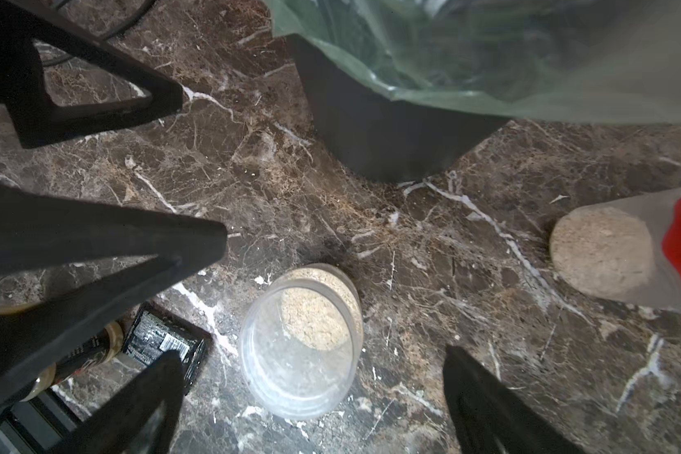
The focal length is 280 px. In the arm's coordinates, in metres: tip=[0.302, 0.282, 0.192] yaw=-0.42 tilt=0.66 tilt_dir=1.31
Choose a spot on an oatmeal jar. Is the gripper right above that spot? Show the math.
Oatmeal jar: pixel (301, 335)
Going straight down, the gripper lands at: (326, 327)
Offset right in the picture ≈ -0.014 m
Offset up in the picture ≈ -0.004 m
Picture right, in the arm's axes = (cos(yaw), sin(yaw)) = (cos(-0.42), sin(-0.42)) = (0.913, -0.408)
Picture up, in the arm's axes = (-sin(yaw), cos(yaw)) = (0.408, 0.913)
Move = offset right * picture right + offset up * picture up = -0.014 * (0.913, -0.408) + (-0.004) * (0.408, 0.913) = (-0.014, 0.002) m
Goal = tip + move = (0.302, 0.282) + (-0.014, 0.002) = (0.288, 0.284) m
Length of the move = sqrt((-0.014)^2 + 0.002^2) = 0.014 m
Lined up (within 0.02 m)? 0.014 < 0.02, so yes
